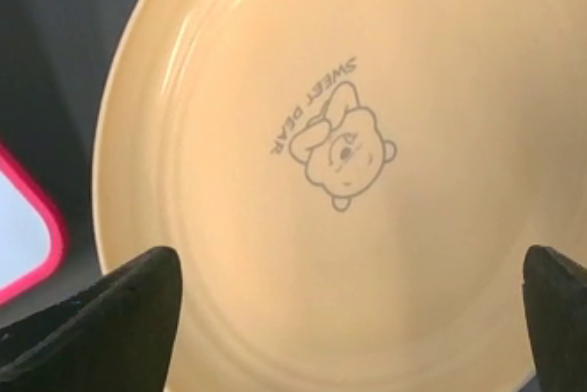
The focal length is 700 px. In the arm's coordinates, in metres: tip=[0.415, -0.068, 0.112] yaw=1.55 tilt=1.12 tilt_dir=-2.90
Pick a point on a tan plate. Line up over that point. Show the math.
Tan plate: at (366, 144)
Going straight down, the gripper lands at: (457, 271)
Offset right in the image: about -0.031 m
Offset up in the image: about 0.041 m
Image right, in the arm's axes = (cos(yaw), sin(yaw)) = (cos(1.55), sin(1.55)) = (0.021, 1.000)
Image up, in the arm's axes = (-sin(yaw), cos(yaw)) = (-1.000, 0.021)
Move = offset right * image right + offset up * image up = -0.031 * (0.021, 1.000) + 0.041 * (-1.000, 0.021) = (-0.042, -0.030) m
Goal = tip + move = (0.415, -0.068) + (-0.042, -0.030) = (0.373, -0.098) m
Length of the move = sqrt((-0.042)^2 + (-0.030)^2) = 0.052 m
Lined up before moving (within 0.02 m)? 0.052 >= 0.02, so no
